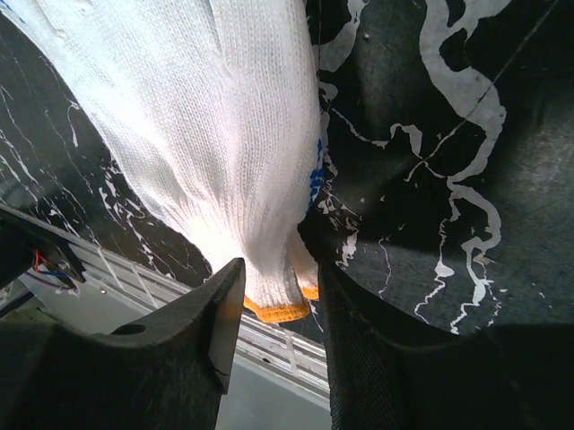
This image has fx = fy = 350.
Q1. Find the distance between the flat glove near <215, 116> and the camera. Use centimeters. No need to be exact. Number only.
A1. 13

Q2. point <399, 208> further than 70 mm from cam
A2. Yes.

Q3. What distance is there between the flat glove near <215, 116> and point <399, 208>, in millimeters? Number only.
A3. 76

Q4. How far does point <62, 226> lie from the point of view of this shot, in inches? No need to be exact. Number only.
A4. 14

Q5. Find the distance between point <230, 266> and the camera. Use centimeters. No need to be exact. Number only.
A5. 13

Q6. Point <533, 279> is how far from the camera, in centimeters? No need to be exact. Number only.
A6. 12

